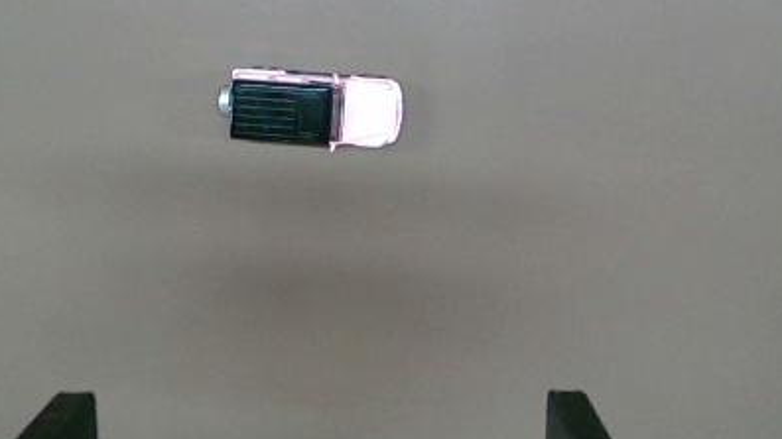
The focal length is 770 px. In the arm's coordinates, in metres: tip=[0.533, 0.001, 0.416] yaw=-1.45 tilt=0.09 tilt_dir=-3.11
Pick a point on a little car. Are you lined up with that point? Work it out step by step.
Little car: at (308, 109)
Spot straight below the gripper: (362, 110)
Error right in the image ≈ -0.037 m
Error up in the image ≈ 0.004 m
Image right, in the arm's axes = (cos(yaw), sin(yaw)) = (cos(-1.45), sin(-1.45)) = (0.121, -0.993)
Image up, in the arm's axes = (-sin(yaw), cos(yaw)) = (0.993, 0.121)
Move = error right × image right + error up × image up = -0.037 × (0.121, -0.993) + 0.004 × (0.993, 0.121) = (-0.001, 0.037) m
New position = tip + move = (0.533, 0.001) + (-0.001, 0.037) = (0.532, 0.038) m
Length of the move = √((-0.001)² + 0.037²) = 0.037 m
Lined up (within 0.02 m)? 0.037 ≥ 0.02, so no
